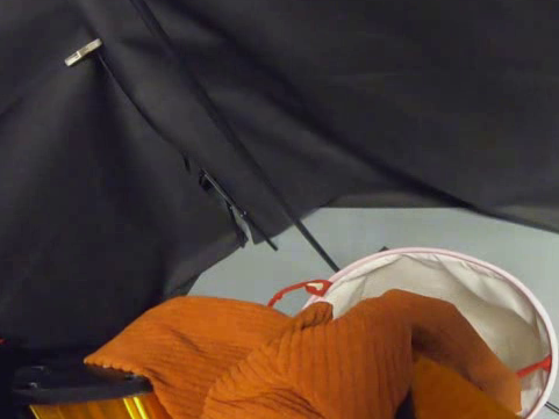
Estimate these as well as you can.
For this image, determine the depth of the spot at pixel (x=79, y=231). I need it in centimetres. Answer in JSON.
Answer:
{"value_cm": 107.7}
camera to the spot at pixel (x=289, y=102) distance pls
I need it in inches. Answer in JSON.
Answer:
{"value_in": 35.8}
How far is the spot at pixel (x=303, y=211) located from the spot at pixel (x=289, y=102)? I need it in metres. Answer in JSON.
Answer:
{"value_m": 0.498}
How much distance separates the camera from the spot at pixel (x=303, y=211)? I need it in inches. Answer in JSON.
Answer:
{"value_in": 50.7}
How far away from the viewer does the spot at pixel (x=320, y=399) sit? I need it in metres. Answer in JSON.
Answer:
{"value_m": 0.094}
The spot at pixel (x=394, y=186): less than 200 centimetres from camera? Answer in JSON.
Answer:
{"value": true}
